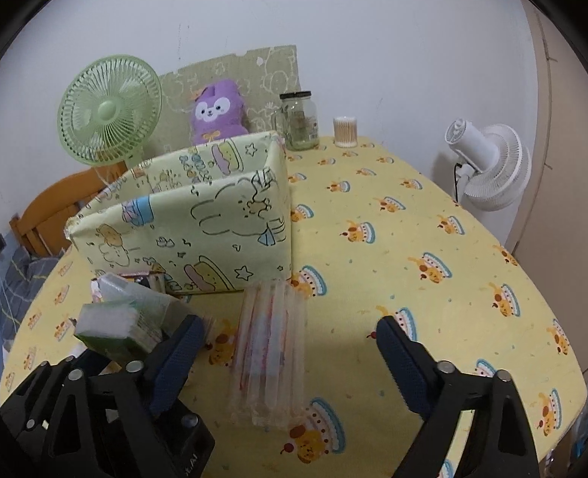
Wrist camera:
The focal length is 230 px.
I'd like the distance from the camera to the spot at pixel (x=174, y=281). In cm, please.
Its depth is about 17.5 centimetres.

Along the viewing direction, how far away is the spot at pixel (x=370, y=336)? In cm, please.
Around 14.3 centimetres.

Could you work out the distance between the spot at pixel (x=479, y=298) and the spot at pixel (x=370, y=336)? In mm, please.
I'd say 108 millimetres.

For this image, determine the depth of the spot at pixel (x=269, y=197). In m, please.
0.137 metres from the camera.

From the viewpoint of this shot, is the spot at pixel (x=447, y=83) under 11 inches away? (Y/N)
N

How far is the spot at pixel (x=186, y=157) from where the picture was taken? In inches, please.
Approximately 10.0 inches.

